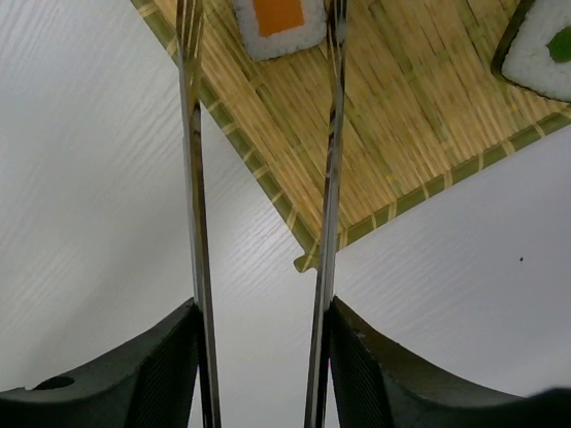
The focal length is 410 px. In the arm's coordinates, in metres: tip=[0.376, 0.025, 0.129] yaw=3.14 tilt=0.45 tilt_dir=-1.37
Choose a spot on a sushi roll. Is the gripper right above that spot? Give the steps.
Sushi roll: pixel (277, 28)
Where the gripper would land: (279, 217)
Offset right in the picture ~ -0.003 m
Offset up in the picture ~ 0.097 m
Picture right, in the arm's axes = (cos(yaw), sin(yaw)) = (cos(3.14), sin(3.14)) = (-1.000, 0.002)
Picture up, in the arm's axes = (-sin(yaw), cos(yaw)) = (-0.002, -1.000)
Move = offset right * picture right + offset up * picture up = -0.003 * (-1.000, 0.002) + 0.097 * (-0.002, -1.000) = (0.003, -0.097) m
New position = tip + move = (0.376, 0.025) + (0.003, -0.097) = (0.379, -0.072) m
Distance to move = sqrt(0.003**2 + (-0.097)**2) = 0.097 m
Lined up (within 0.02 m)? 0.097 >= 0.02, so no
